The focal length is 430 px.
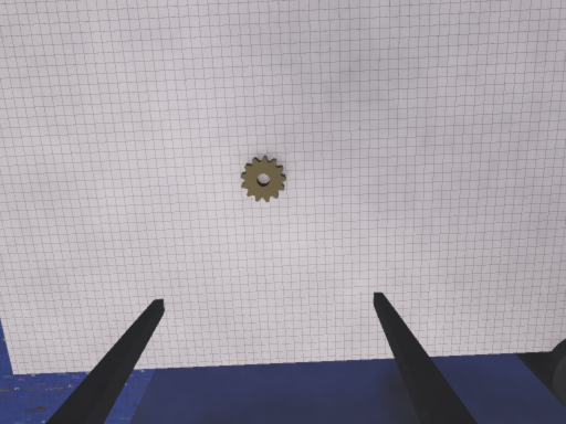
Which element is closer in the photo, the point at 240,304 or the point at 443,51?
the point at 443,51

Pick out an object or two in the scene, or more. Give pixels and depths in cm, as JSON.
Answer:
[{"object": "gear", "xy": [259, 187], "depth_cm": 40.1}]

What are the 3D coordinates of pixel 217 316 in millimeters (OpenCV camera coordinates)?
(-69, 110, 453)

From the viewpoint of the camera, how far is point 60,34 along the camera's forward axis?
38.4 cm

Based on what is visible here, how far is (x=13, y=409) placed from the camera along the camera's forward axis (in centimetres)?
137.7

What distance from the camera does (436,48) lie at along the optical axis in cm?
38.7

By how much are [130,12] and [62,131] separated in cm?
12.8

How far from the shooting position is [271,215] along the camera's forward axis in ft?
1.397

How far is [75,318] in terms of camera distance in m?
0.453

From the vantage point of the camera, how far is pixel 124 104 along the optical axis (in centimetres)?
39.9

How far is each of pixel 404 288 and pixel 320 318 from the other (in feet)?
0.305

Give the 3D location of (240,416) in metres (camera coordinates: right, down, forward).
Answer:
(-0.082, 0.393, 0.822)

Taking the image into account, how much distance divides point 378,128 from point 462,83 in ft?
0.281

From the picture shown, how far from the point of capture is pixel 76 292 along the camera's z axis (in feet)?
1.461

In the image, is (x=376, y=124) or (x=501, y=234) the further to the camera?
(x=501, y=234)

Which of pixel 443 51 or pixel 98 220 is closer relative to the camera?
pixel 443 51

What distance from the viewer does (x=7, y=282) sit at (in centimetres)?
44.3

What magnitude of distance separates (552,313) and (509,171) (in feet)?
0.538
